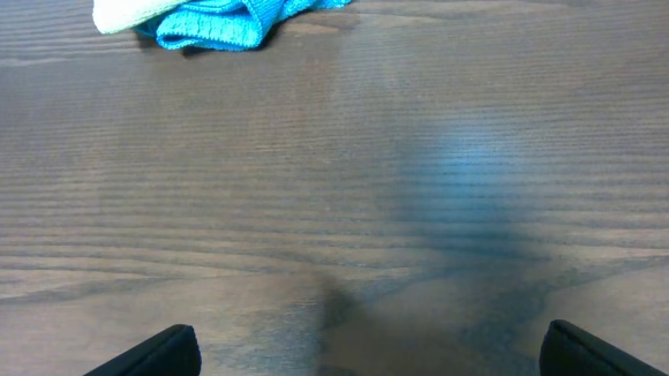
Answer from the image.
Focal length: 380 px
**Question:** In the gripper's own coordinates, how far up or down is the cloth at pixel (225, 24) from its approach axis? Round it. Spell it out.
**Answer:** Up: seven centimetres.

**Question:** Would moving the gripper 10 centimetres in its pointing direction leave it still before the cloth at pixel (225, 24)?
**Answer:** Yep.

**Question:** Tell me whether the cloth at pixel (225, 24) sits left of the fingers.
**Answer:** Yep.

